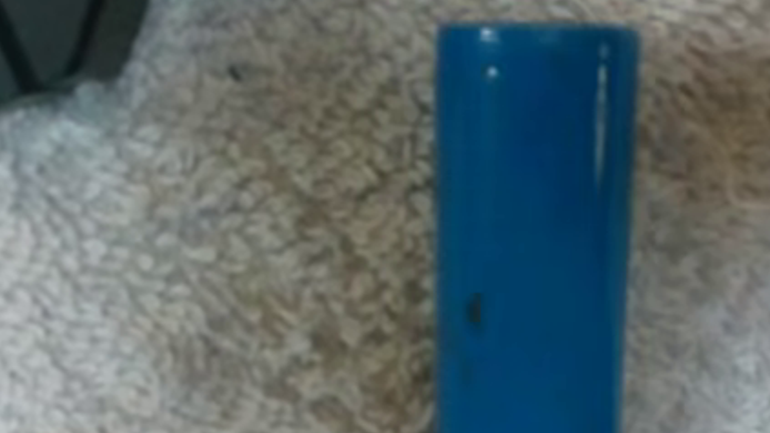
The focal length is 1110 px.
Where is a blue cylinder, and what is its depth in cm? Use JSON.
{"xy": [534, 164], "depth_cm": 8.2}
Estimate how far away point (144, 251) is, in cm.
11.1
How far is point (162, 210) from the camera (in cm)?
11.0
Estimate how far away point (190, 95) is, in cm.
10.7
